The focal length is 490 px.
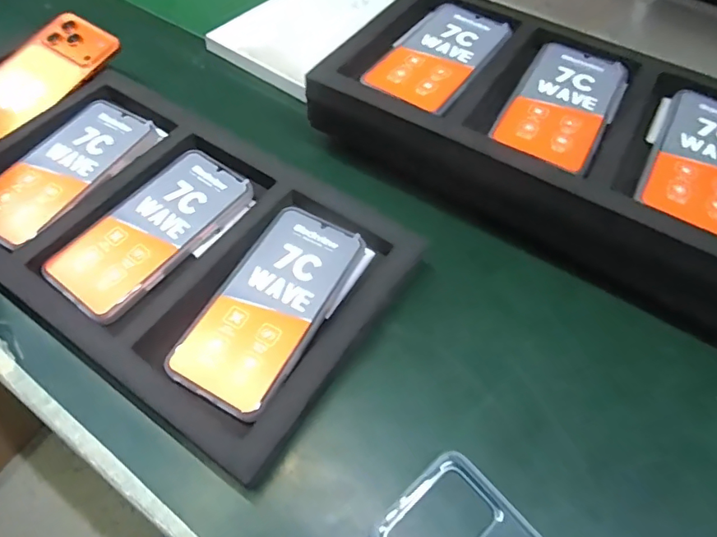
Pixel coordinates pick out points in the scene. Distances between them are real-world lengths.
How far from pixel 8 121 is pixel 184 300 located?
0.895 feet

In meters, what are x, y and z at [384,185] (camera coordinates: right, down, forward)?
(0.023, -0.078, 0.459)

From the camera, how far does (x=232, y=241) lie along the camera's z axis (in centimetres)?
38.2

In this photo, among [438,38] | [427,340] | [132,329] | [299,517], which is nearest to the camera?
[299,517]

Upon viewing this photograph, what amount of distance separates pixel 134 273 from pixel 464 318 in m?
0.26

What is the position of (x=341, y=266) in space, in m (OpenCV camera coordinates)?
(-0.014, -0.002, 0.379)

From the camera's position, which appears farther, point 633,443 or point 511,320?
point 511,320

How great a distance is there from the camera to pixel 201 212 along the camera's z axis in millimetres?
403

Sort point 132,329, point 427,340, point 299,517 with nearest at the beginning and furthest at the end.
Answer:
point 299,517
point 132,329
point 427,340

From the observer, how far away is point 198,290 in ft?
1.18

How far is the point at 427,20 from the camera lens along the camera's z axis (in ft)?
1.60

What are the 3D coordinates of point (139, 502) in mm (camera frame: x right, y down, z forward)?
(-138, 147, 299)

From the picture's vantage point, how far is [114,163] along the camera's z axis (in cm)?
42.4

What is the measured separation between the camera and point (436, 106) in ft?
1.37

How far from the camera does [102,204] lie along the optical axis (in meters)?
0.39

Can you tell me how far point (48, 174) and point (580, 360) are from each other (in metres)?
0.46

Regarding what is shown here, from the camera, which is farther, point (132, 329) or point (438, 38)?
point (438, 38)

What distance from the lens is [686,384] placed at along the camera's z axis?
36.6 cm

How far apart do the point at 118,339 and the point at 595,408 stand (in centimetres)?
33.7

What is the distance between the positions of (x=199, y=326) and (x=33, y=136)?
25.8 centimetres

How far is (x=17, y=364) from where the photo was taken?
343 millimetres

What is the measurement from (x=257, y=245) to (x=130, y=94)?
0.23 meters

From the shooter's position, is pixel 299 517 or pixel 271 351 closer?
pixel 299 517
